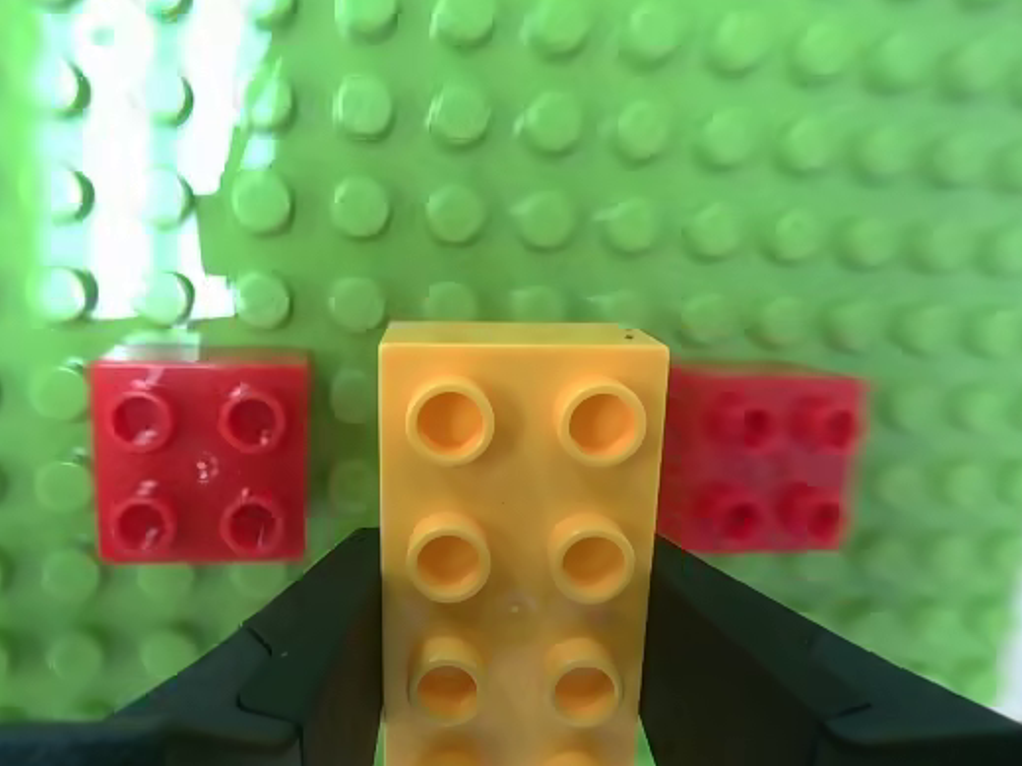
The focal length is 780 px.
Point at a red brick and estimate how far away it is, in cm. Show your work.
Location: (199, 459)
Opposite edges: (93, 456), (306, 456)
Span in pixels = 306 - 93 = 213 px
Actual span: about 3.2 cm
Distance = focal length * actual span / span in pixels = 780 * 3.2 / 213 = 11.7 cm
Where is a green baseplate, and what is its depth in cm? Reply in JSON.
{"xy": [587, 148], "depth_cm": 13.8}
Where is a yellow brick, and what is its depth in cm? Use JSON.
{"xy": [520, 562], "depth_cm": 9.4}
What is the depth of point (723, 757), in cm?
7.4
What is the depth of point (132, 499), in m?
0.118
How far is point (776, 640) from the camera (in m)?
0.072
